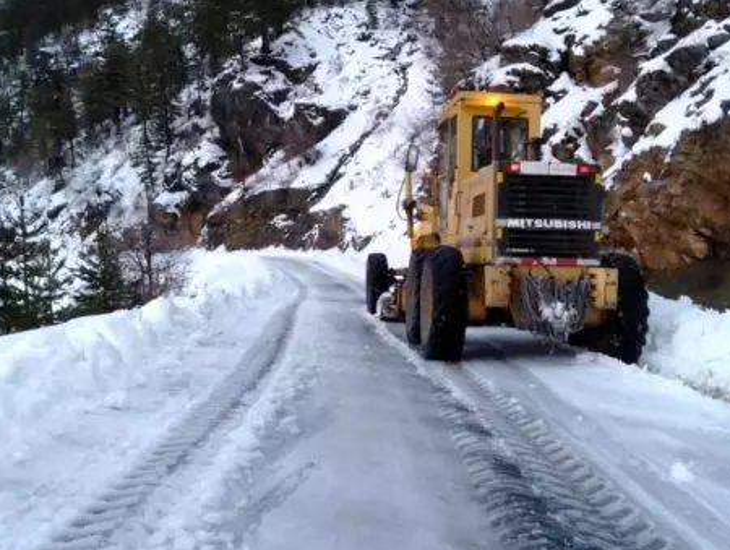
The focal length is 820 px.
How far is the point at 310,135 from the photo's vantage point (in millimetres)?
52146

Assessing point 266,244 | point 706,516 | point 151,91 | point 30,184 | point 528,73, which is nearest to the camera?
point 706,516

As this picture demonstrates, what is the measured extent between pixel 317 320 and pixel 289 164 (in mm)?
38822

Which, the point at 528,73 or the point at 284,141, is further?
the point at 284,141

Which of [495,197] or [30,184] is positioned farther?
[30,184]

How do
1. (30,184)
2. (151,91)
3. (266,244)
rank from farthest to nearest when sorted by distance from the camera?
(30,184) > (151,91) > (266,244)

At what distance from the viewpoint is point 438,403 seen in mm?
7103

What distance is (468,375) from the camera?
8.37 meters

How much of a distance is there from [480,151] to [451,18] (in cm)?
2845

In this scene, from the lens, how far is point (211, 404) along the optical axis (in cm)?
677

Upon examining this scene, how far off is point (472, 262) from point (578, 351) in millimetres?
1694

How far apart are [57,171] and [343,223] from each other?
44164mm

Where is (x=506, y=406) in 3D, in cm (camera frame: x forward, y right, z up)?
(692, 120, -111)

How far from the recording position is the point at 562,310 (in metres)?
8.78

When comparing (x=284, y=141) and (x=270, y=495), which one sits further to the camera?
(x=284, y=141)

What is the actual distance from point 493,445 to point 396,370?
10.1 feet

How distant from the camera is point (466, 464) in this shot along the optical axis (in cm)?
529

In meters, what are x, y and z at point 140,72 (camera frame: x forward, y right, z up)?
(62.21, -17.09, 15.45)

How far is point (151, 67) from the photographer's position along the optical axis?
6131 centimetres

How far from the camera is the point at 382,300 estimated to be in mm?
13434

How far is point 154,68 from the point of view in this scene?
61.3 m

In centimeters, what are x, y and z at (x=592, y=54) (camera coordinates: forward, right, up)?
(2105, 602, 582)

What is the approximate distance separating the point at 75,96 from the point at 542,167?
3079 inches
